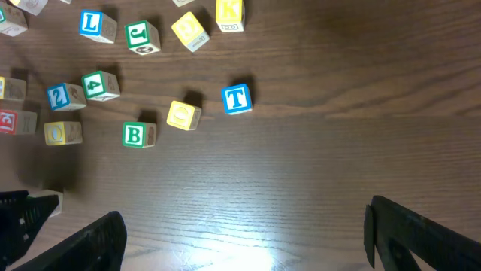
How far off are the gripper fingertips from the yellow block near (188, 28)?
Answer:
25.8cm.
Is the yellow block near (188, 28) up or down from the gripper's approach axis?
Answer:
Up.
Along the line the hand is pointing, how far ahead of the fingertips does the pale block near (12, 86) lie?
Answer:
26.1cm.
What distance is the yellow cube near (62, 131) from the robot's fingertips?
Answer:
32.3cm.
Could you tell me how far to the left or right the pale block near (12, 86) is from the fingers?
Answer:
Left: 31.8cm.
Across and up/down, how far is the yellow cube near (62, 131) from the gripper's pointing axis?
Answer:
Left: 23.2cm, then down: 5.7cm.
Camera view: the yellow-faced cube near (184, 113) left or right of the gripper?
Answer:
Left.
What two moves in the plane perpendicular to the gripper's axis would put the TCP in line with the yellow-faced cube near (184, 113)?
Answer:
Left: 6.6cm, then down: 2.8cm.
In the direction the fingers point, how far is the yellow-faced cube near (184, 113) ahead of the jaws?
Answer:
20.6cm.
